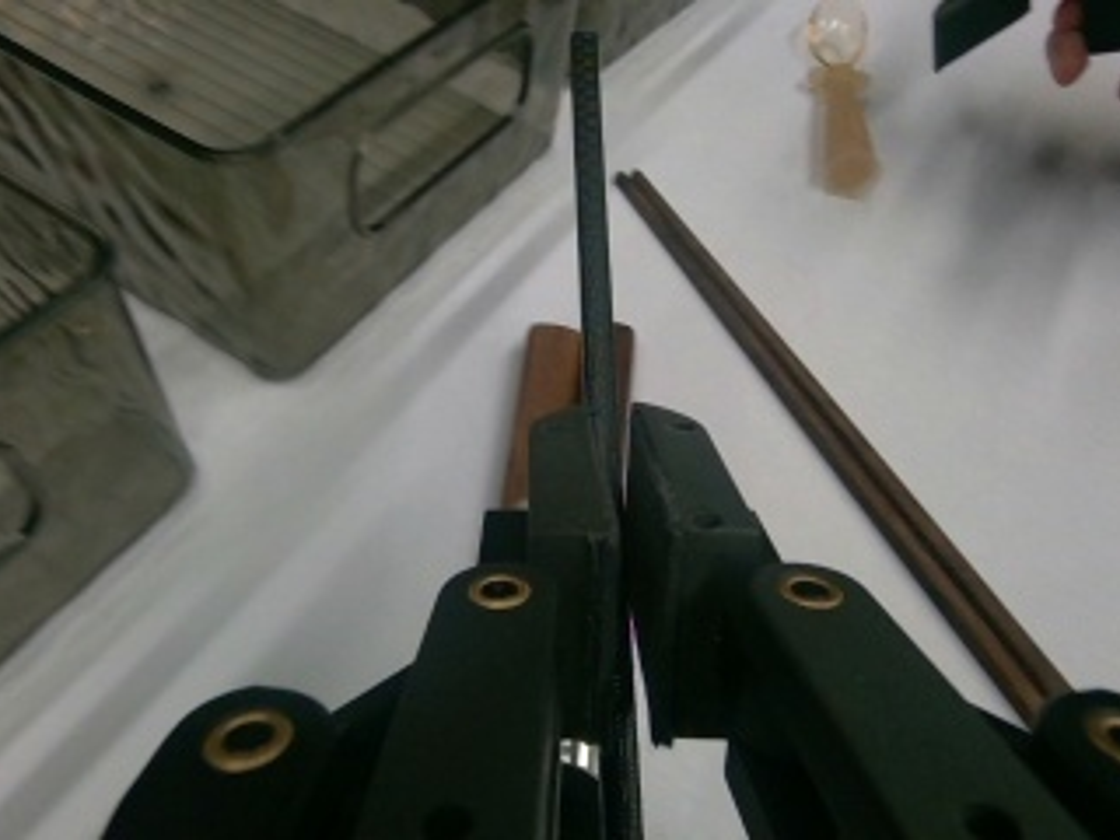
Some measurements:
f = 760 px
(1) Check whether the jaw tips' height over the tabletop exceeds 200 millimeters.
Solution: No
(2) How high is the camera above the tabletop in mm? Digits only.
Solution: 181
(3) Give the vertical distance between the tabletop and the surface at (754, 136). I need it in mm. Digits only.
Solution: 0
